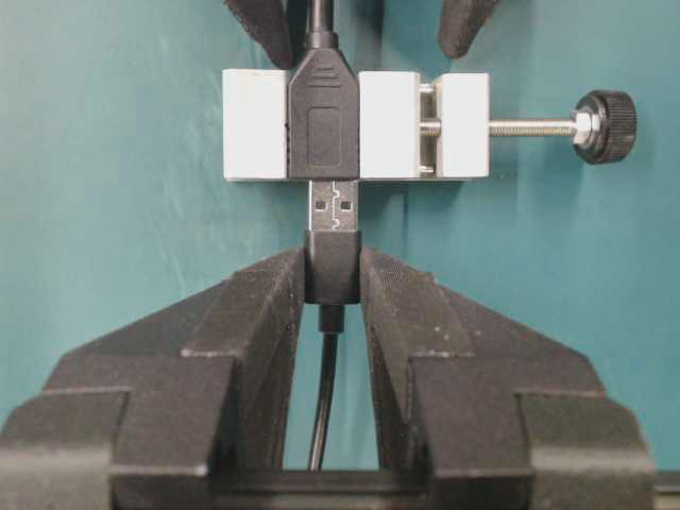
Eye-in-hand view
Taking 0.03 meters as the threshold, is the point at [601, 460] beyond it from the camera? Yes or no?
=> yes
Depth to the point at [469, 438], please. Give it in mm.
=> approx. 70 millimeters
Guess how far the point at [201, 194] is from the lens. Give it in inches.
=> approx. 6.8 inches
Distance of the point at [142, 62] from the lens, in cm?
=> approx. 16.8 centimeters
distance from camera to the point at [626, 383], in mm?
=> approx. 194 millimeters
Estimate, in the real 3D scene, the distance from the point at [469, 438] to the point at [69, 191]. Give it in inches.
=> approx. 5.1 inches
